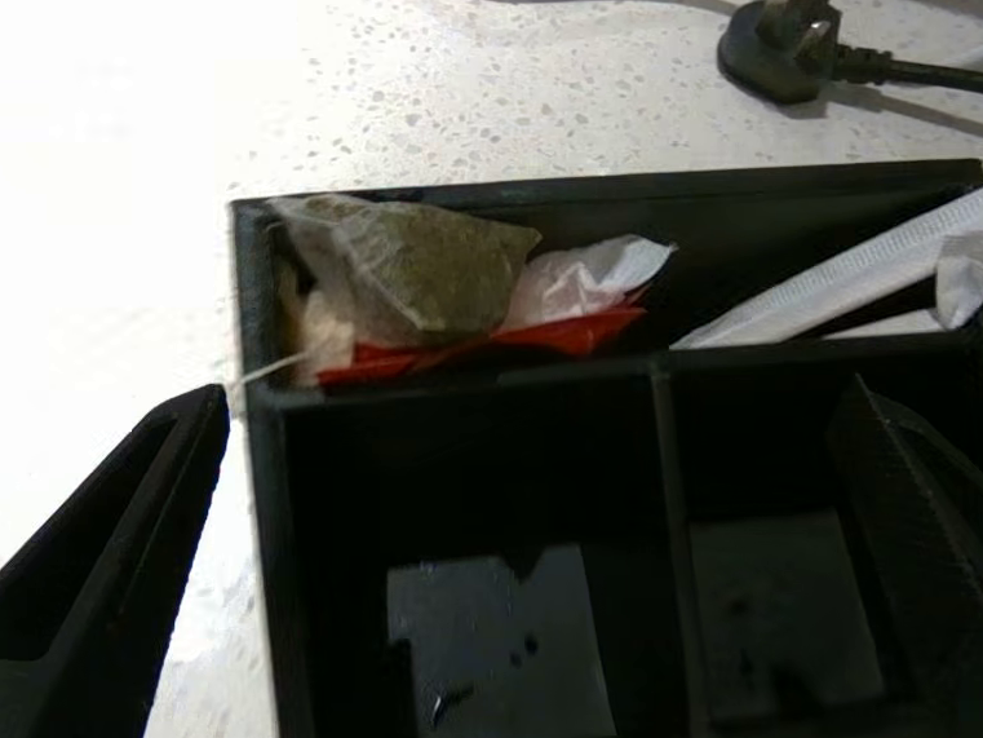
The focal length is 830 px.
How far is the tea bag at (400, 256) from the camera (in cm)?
14.9
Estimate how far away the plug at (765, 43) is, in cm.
27.2
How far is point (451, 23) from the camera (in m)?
0.289
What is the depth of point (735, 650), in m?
0.227
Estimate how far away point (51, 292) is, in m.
0.238
